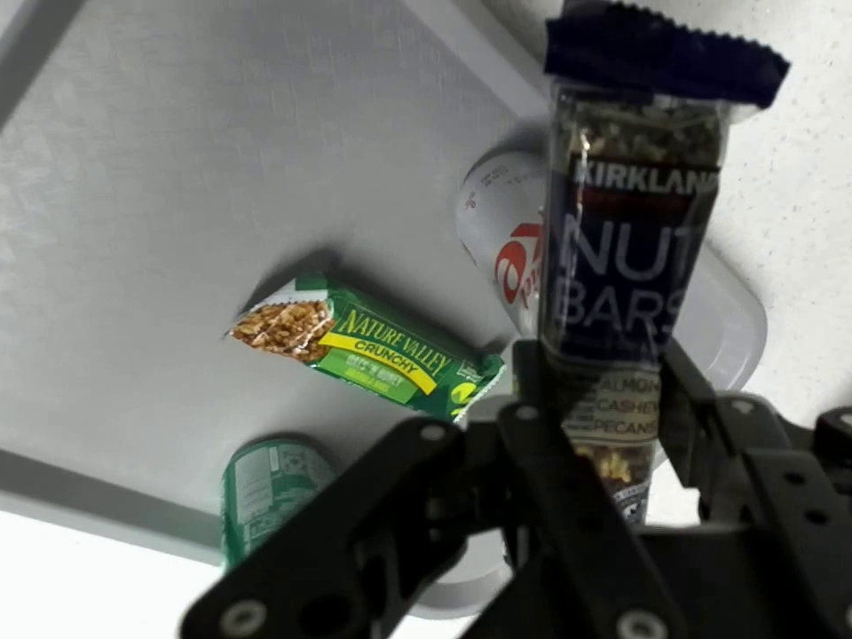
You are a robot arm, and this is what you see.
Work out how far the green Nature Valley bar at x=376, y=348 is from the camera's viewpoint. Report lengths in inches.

It's about 12.0 inches away.

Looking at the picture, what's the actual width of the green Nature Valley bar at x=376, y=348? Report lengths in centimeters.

About 4.4 centimeters, judging by the image.

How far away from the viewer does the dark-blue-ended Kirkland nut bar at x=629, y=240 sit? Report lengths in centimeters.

Its depth is about 12.9 centimeters.

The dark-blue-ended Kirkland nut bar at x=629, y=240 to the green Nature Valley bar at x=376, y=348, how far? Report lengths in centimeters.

I'd say 19.4 centimeters.

